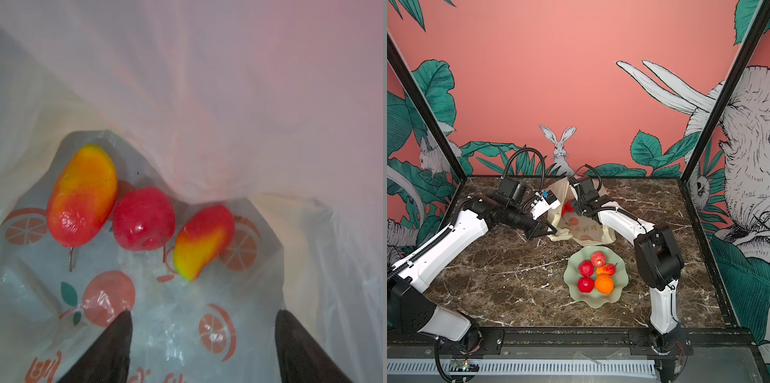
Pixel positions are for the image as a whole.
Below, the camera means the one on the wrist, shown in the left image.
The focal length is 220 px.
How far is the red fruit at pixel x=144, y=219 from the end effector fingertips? 12.2 centimeters
